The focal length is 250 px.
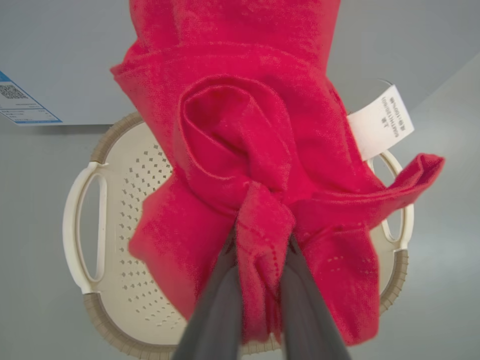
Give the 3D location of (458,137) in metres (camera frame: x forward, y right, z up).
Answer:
(0.402, 0.399, 0.078)

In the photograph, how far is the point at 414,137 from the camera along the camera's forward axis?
397 mm

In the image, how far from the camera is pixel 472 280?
32.5cm

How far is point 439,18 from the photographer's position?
194 millimetres

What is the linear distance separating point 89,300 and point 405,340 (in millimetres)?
370

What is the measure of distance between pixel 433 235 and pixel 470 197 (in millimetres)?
107

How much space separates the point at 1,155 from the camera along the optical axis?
0.371 metres

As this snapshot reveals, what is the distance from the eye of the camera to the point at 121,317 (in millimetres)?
219

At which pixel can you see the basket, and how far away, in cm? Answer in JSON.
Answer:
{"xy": [110, 235], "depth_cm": 25.4}

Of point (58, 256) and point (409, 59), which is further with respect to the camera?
point (58, 256)

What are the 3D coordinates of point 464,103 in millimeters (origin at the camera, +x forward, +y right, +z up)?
(427, 442, 150)

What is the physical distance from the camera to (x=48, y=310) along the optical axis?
12.31 inches

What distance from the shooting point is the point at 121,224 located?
0.272m

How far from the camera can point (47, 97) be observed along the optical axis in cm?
29.1

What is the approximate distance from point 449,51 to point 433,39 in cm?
3.4

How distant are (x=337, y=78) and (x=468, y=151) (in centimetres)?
32.7

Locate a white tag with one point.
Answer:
(381,121)

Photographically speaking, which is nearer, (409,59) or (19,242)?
(409,59)

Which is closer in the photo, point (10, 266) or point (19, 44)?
point (19, 44)
